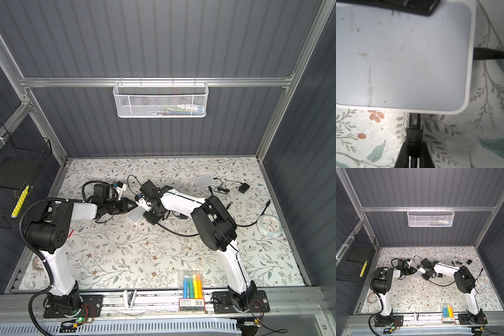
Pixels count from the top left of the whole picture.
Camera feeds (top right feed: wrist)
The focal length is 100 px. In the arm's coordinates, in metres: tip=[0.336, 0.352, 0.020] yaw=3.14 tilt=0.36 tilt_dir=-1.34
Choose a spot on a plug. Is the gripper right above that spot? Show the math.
Plug: pixel (414, 127)
Spot straight below the gripper: (414, 140)
Error right in the picture ~ 0.002 m
Error up in the picture ~ 0.023 m
Picture right, in the arm's axes = (cos(yaw), sin(yaw)) = (cos(3.14), sin(3.14)) = (-1.000, 0.002)
Picture up, in the arm's axes = (-sin(yaw), cos(yaw)) = (-0.002, -1.000)
Move = error right * picture right + error up * picture up = 0.002 * (-1.000, 0.002) + 0.023 * (-0.002, -1.000) = (-0.002, -0.023) m
Target = tip + move = (0.336, 0.352) + (-0.002, -0.023) = (0.334, 0.329) m
Distance to move = sqrt((-0.002)**2 + (-0.023)**2) = 0.023 m
Lined up (within 0.02 m)? 0.023 >= 0.02, so no
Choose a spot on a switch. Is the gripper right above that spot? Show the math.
Switch: pixel (397, 59)
Spot straight below the gripper: (414, 140)
Error right in the picture ~ -0.010 m
Error up in the picture ~ 0.072 m
Picture right, in the arm's axes = (cos(yaw), sin(yaw)) = (cos(3.14), sin(3.14)) = (-1.000, 0.002)
Picture up, in the arm's axes = (-sin(yaw), cos(yaw)) = (-0.002, -1.000)
Move = error right * picture right + error up * picture up = -0.010 * (-1.000, 0.002) + 0.072 * (-0.002, -1.000) = (0.010, -0.072) m
Target = tip + move = (0.336, 0.352) + (0.010, -0.072) = (0.346, 0.280) m
Distance to move = sqrt(0.010**2 + (-0.072)**2) = 0.073 m
Lined up (within 0.02 m)? 0.073 >= 0.02, so no
